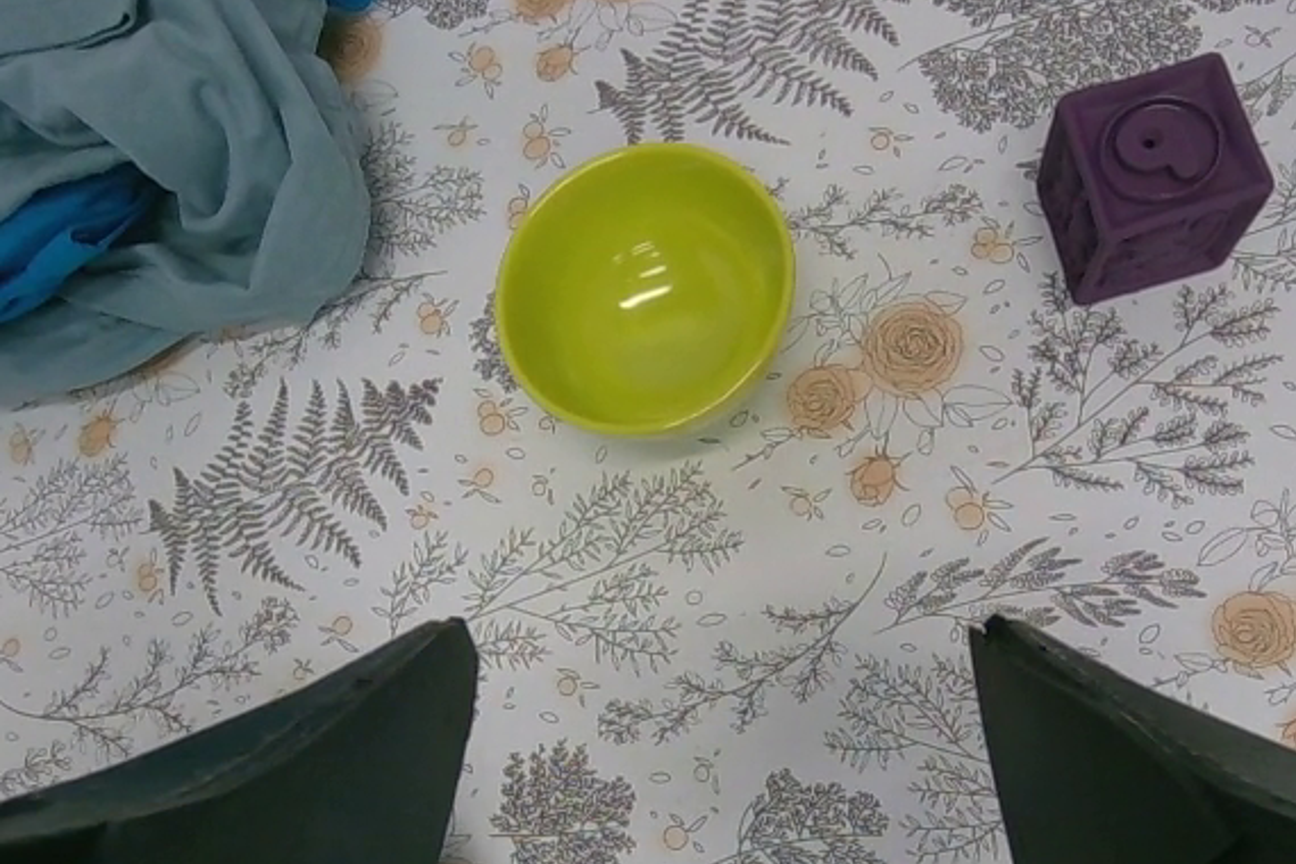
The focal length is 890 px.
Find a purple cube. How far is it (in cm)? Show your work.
Pixel: (1153, 178)
Endpoints: (1122, 79), (1183, 275)
Size in pixels = √((1183 - 1122)² + (275 - 79)²) = 205 px
Physical size ≈ 7.2 cm
Distance from the camera = focal length × physical size / size in pixels = 890 × 7.2 / 205 = 31.3 cm
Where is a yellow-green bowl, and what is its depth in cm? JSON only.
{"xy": [644, 292], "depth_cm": 35.1}
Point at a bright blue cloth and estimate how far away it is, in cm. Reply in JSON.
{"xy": [69, 223], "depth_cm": 36.7}
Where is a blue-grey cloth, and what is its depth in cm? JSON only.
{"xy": [189, 80], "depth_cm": 33.8}
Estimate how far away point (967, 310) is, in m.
0.346
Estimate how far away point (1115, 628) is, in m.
0.313
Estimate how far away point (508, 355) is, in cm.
31.8
